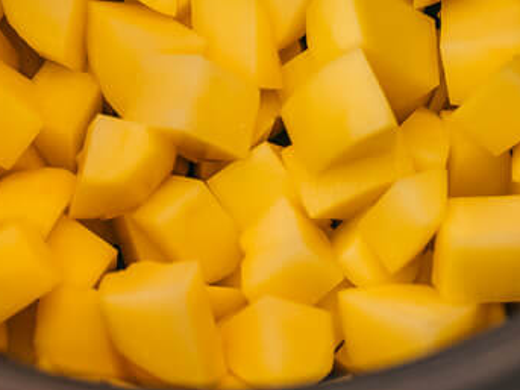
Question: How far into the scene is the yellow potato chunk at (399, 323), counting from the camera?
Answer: 0.35 meters

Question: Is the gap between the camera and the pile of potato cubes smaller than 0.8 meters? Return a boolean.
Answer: true

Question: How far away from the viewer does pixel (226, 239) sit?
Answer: 0.38 meters

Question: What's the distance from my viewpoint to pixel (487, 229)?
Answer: 0.36 meters

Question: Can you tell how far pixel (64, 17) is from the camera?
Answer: 0.39 meters

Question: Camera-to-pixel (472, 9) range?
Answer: 0.40 meters

